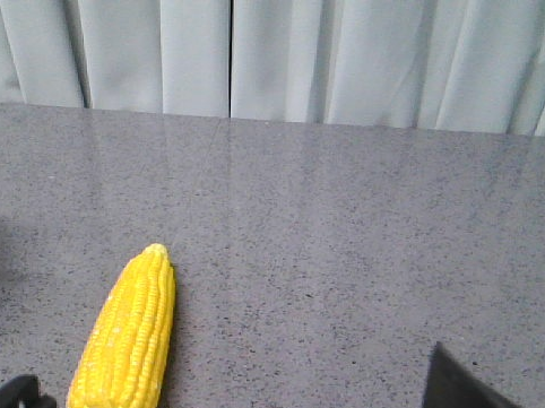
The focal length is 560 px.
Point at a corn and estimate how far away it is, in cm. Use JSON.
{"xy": [113, 395], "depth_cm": 30.4}
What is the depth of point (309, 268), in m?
0.472
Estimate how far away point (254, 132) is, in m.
0.697
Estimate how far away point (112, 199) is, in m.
0.560
